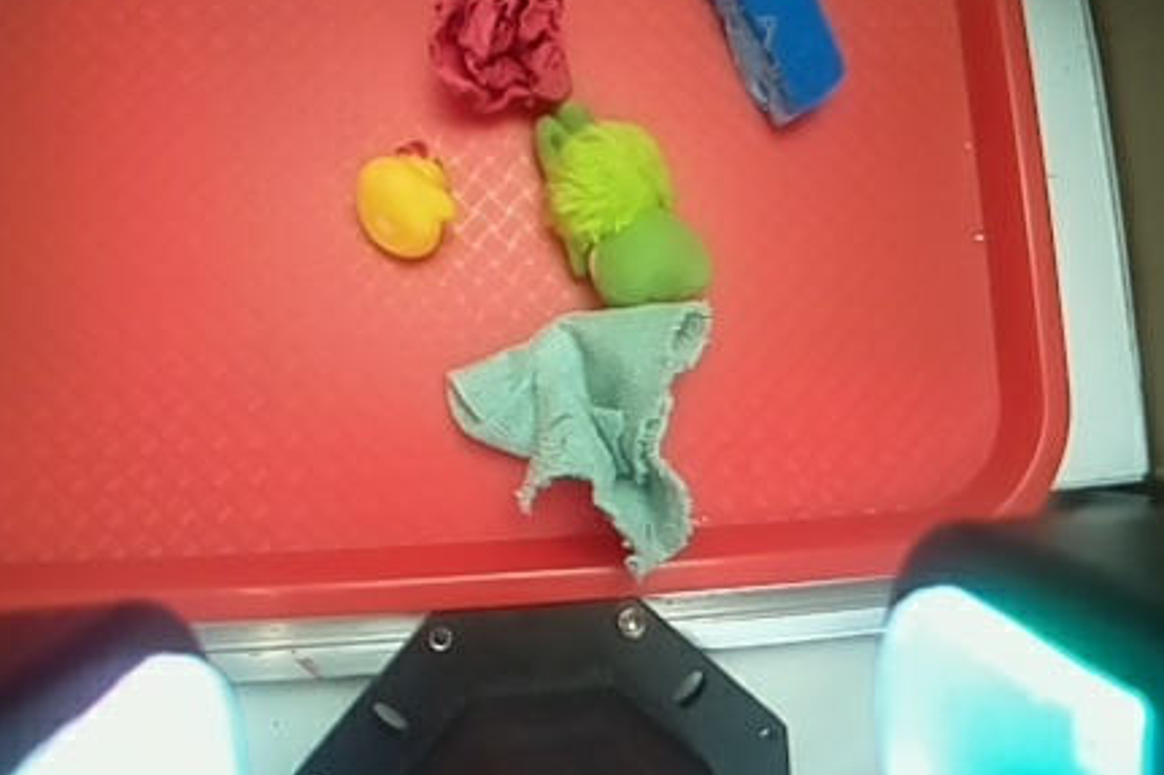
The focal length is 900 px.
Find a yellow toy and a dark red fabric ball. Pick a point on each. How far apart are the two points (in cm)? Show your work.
Yellow toy: pixel (403, 201), depth ≈ 27.1 cm
Dark red fabric ball: pixel (498, 31), depth ≈ 26.5 cm
Gap across the image ≈ 5.8 cm
Depth gap = 27.1 − 26.5 = 0.6 cm
Straight-line distance = √(gap across the image² + depth gap²) = √(5.8² + 0.6²) = 5.8 cm
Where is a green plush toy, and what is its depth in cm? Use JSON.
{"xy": [619, 201], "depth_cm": 27.6}
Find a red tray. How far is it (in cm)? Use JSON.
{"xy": [101, 87], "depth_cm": 28.8}
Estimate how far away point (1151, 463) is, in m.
0.320
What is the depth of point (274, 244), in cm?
28.9
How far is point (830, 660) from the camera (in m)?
0.297
